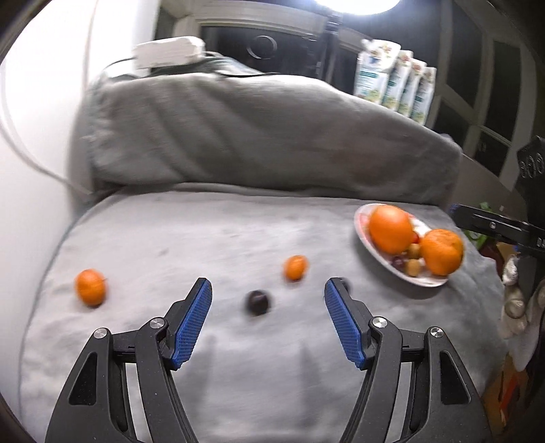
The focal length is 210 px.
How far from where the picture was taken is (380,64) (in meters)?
0.37

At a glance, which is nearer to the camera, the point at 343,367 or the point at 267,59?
the point at 343,367

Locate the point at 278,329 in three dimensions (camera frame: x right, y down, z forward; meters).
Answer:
(0.009, 0.095, 0.177)

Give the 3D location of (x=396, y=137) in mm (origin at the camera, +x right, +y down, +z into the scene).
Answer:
(246, -171, 322)

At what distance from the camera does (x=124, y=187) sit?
11.68 inches

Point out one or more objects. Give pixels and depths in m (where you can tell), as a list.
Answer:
- dark plum (257, 302): 0.182 m
- plush toy (514, 300)
- grey sofa backrest (259, 136): 0.291 m
- floral plate (366, 240): 0.247 m

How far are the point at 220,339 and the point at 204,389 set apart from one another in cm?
4.9

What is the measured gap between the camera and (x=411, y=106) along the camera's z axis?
1.503 feet

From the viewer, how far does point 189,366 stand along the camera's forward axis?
0.13 m

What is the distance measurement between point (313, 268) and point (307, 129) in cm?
20.3

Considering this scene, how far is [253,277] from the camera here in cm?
22.2

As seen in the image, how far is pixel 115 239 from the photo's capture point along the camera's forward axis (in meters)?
0.22

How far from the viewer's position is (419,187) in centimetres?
40.7

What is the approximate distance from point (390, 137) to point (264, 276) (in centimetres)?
33.5

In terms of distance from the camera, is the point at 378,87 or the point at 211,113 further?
the point at 378,87

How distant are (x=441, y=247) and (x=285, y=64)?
116.8 cm

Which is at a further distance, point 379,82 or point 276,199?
point 379,82

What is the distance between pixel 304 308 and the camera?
0.649ft
